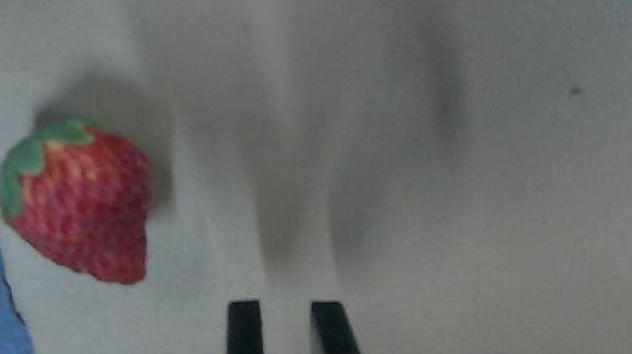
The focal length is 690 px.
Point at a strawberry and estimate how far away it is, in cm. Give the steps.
Location: (73, 182)
Endpoints: (68, 267), (79, 120)
Size in pixels = √((79 - 68)² + (267 - 120)²) = 147 px
True size ≈ 3.1 cm
Distance = focal length · true size / size in pixels = 690 · 3.1 / 147 = 14.6 cm
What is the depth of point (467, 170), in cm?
17.3
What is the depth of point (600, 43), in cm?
16.5
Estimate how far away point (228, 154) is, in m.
0.167
